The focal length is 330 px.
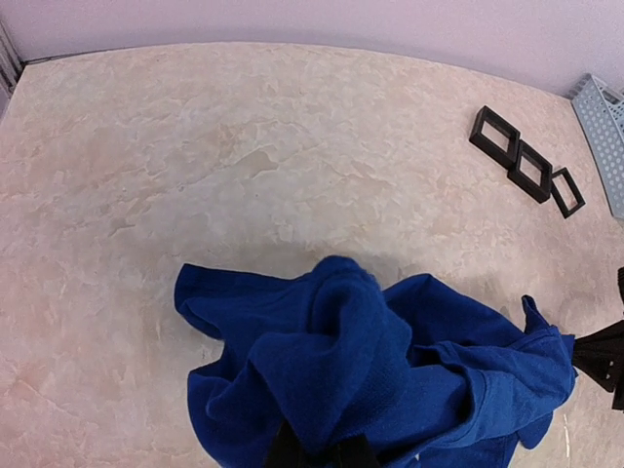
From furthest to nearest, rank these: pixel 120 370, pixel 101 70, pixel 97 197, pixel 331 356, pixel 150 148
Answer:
1. pixel 101 70
2. pixel 150 148
3. pixel 97 197
4. pixel 120 370
5. pixel 331 356

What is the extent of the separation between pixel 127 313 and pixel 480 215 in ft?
1.272

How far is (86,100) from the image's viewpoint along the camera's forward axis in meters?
0.324

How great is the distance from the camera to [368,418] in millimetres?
72

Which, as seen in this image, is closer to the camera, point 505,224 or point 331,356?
point 331,356

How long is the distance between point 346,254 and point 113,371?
0.238 meters

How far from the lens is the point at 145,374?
247mm

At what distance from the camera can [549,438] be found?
0.288m

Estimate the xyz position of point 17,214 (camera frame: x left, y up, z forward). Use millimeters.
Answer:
(308, 18, 264)

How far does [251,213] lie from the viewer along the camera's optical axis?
0.316 m

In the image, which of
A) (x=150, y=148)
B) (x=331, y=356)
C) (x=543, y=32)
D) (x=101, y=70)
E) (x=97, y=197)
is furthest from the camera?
(x=543, y=32)

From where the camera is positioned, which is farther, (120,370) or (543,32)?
(543,32)

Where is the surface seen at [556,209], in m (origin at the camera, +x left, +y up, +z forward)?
(-0.360, 0.033, 0.411)

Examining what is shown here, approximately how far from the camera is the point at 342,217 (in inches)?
13.14

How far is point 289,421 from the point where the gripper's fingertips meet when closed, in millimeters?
21

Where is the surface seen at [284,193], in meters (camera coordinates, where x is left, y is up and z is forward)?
(0.026, 0.037, 0.330)

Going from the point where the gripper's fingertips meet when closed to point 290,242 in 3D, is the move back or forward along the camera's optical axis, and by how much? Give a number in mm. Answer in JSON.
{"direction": "forward", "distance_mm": 221}

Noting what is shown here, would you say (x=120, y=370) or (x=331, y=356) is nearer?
(x=331, y=356)

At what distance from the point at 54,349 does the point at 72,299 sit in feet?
0.166

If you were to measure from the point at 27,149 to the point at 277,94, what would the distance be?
30.6 cm

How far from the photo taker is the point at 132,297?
26.7 cm

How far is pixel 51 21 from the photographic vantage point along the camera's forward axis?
296mm

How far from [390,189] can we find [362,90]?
5.60 inches

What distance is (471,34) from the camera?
424 millimetres

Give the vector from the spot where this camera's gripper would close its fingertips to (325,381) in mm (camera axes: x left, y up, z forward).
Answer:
(-3, 18, -19)

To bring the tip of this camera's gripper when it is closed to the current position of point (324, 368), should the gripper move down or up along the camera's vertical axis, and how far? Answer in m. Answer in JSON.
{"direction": "up", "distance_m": 0.021}

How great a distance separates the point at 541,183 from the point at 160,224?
0.490 metres
